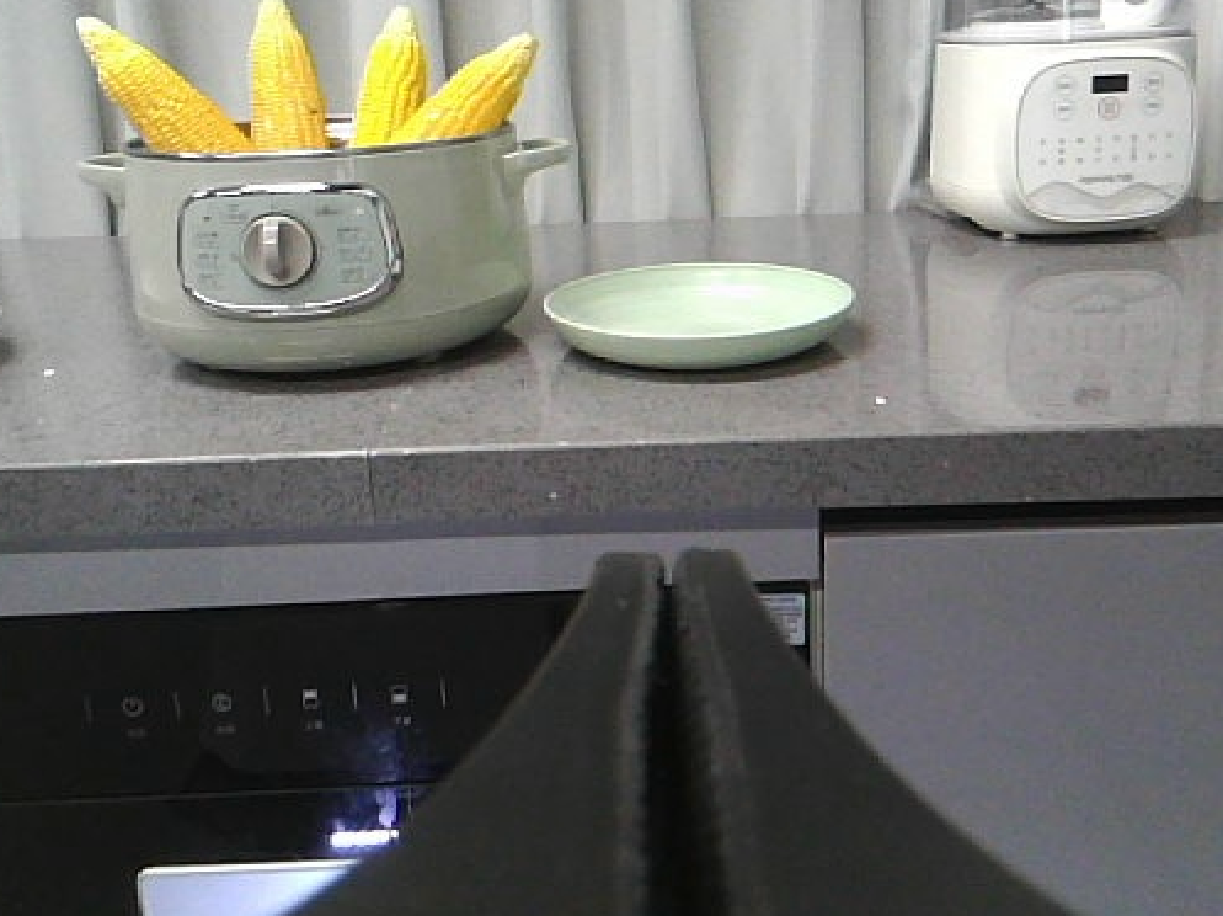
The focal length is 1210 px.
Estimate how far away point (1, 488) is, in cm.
60.6
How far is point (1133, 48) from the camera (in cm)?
99.0
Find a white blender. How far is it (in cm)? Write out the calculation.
Pixel: (1061, 134)
Opposite edges: (943, 8), (1189, 12)
Size in pixels = √((1189 - 943)² + (12 - 8)²) = 246 px
Actual size ≈ 21.7 cm
Distance from the camera = focal length · actual size / size in pixels = 1210 · 21.7 / 246 = 106.7 cm
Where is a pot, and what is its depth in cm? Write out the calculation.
Pixel: (345, 257)
Opposite edges: (128, 260), (526, 242)
Size in pixels = √((526 - 128)² + (260 - 242)²) = 398 px
Actual size ≈ 23.4 cm
Distance from the camera = focal length · actual size / size in pixels = 1210 · 23.4 / 398 = 71.1 cm
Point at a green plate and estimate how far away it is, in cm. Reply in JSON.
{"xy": [668, 313], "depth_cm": 81.6}
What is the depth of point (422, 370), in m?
0.731
